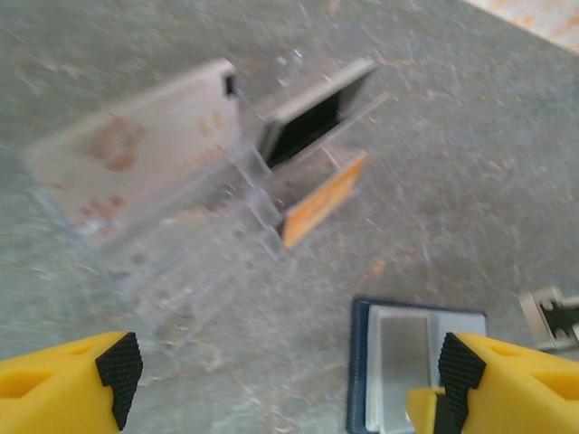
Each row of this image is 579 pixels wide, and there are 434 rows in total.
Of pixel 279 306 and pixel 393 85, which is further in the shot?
pixel 393 85

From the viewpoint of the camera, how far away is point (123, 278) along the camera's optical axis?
22.4 centimetres

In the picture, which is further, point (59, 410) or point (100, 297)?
point (100, 297)

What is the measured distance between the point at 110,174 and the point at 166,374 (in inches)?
5.60

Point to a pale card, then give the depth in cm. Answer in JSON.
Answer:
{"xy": [136, 149], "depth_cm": 14.8}

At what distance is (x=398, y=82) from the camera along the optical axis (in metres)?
0.37

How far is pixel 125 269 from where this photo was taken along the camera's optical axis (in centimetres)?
22.5

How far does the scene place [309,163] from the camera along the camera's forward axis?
0.989 feet

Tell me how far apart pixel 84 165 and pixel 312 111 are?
0.12 m

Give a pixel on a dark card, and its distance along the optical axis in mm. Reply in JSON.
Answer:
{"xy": [312, 117], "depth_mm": 204}

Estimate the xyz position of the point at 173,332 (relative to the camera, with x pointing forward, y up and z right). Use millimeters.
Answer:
(231, -75, -73)

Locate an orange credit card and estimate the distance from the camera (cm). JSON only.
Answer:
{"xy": [324, 201], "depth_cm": 26.4}

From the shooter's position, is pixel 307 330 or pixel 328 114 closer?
pixel 328 114

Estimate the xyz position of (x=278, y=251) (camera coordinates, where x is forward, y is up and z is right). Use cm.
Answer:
(27.4, -2.6, -0.5)

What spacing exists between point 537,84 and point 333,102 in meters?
0.45

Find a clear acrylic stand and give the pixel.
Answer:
(190, 262)

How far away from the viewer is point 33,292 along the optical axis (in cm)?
20.3

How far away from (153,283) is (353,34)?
0.985ft

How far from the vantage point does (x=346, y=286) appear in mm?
295

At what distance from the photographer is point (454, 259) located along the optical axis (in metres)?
0.36

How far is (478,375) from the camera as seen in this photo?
0.08 m
